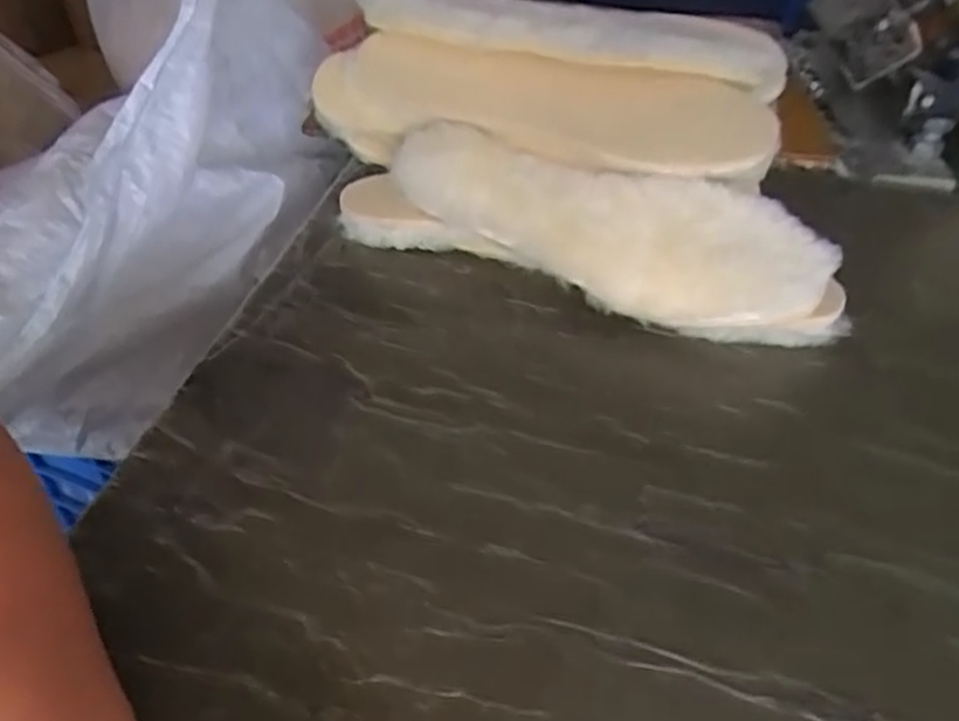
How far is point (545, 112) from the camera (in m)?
0.502
